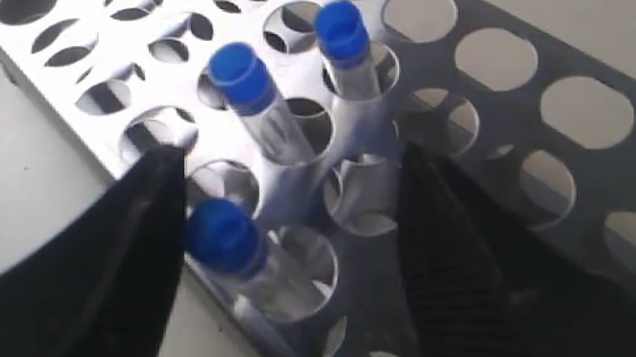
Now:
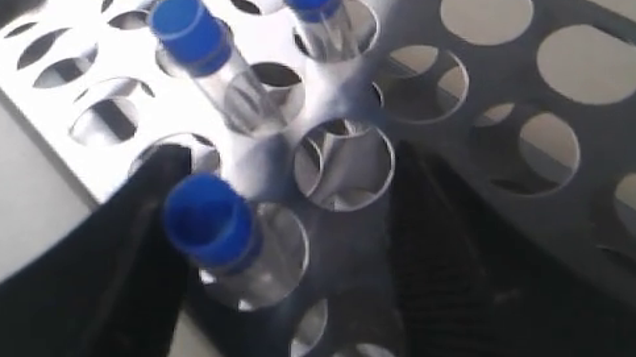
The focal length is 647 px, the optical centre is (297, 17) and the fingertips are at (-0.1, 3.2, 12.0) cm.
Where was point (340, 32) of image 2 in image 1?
[367, 77]
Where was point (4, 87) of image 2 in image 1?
[61, 113]
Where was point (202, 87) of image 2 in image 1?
[245, 123]
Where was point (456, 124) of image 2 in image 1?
[470, 158]
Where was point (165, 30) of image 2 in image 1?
[221, 78]
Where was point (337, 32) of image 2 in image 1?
[365, 77]
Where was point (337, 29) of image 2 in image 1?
[365, 75]
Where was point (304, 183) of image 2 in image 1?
[330, 208]
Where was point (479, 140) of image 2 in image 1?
[488, 174]
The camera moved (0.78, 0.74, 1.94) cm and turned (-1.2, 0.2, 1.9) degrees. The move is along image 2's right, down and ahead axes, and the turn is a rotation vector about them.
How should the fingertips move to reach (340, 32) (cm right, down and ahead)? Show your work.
Same point in image 1: (367, 77)
Lens distortion: small
Without the rotation = (367, 77) rotated by (1.2, -0.2, -1.9) degrees = (366, 61)
Disparity in y = 61 − 32 = 29 px
Pixels from centre = 61 − 17 = 44 px
Depth = (focal length × move down − pixels from centre × move ahead) ÷ disparity = (647 × 0.74 − 44 × 1.94) ÷ 29 = (478.78 − 85.36) ÷ 29 = 393.42 ÷ 29 = 13.6 cm
Right of the camera = (x − centre x) × depth ÷ focal length = (340 − 297) × 13.6 ÷ 647 = 0.9 cm
Down from the camera = (y − centre y) × depth ÷ focal length = (32 − 17) × 13.6 ÷ 647 = 0.3 cm
From the fingertips = (right, down, depth) − fingertips = (0.9, 0.3, 13.6) − (-0.1, 3.2, 12.0) = (1.0, -2.9, 1.6) cm
Would the fingertips close on that exact spot? no
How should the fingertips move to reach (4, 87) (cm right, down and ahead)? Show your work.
Same point in image 1: (61, 113)
Lens distortion: small
Without the rotation = (61, 113) rotated by (1.2, -0.2, -1.9) degrees = (62, 107)
Disparity in x = 62 − 4 = 58 px
Pixels from centre = 62 − 297 = -235 px
Depth = (focal length × move right − pixels from centre × move ahead) ÷ disparity = (647 × 0.78 − (-235) × 1.94) ÷ 58 = (504.66 − (-455.9)) ÷ 58 = 960.56 ÷ 58 = 16.6 cm
Right of the camera = (x − centre x) × depth ÷ focal length = (4 − 297) × 16.6 ÷ 647 = -7.5 cm
Down from the camera = (y − centre y) × depth ÷ focal length = (87 − 17) × 16.6 ÷ 647 = 1.8 cm
From the fingertips = (right, down, depth) − fingertips = (-7.5, 1.8, 16.6) − (-0.1, 3.2, 12.0) = (-7.4, -1.4, 4.6) cm
Would the fingertips close on that exact spot? no
